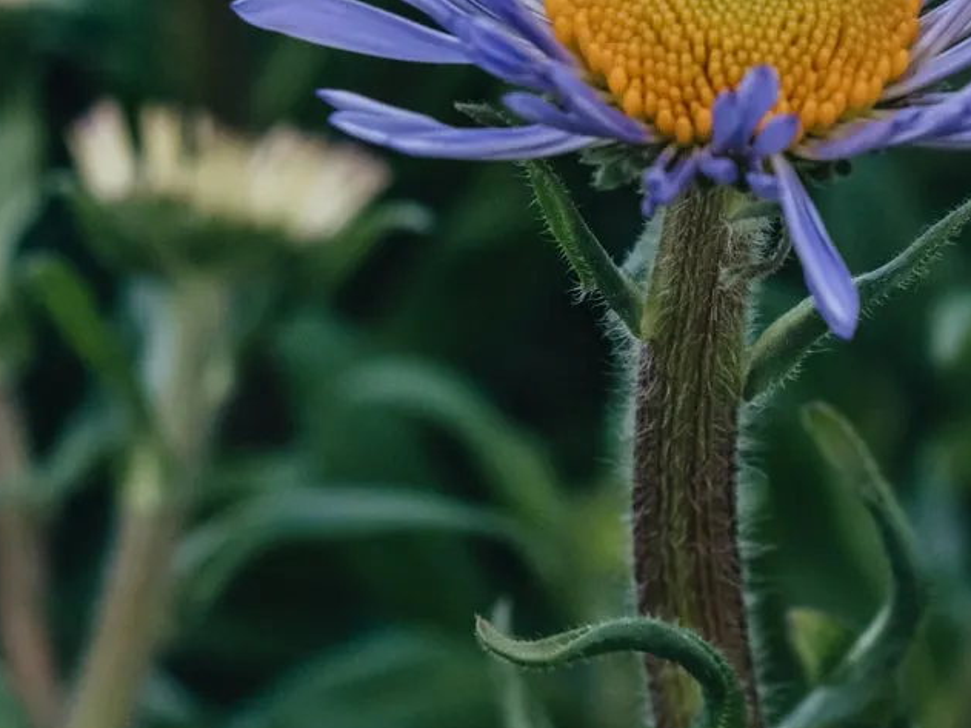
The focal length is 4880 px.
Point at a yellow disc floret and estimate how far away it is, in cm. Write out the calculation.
Position in the image: (733, 13)
Opposite edges: (548, 0), (917, 25)
Size in the image = sqrt((917 - 548)^2 + (25 - 0)^2) = 370 px
True size: about 1.8 cm
Distance = focal length * true size / size in the image = 4880 * 1.8 / 370 = 23.7 cm
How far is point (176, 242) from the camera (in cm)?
33.1
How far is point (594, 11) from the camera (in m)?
0.242
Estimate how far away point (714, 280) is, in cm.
24.3
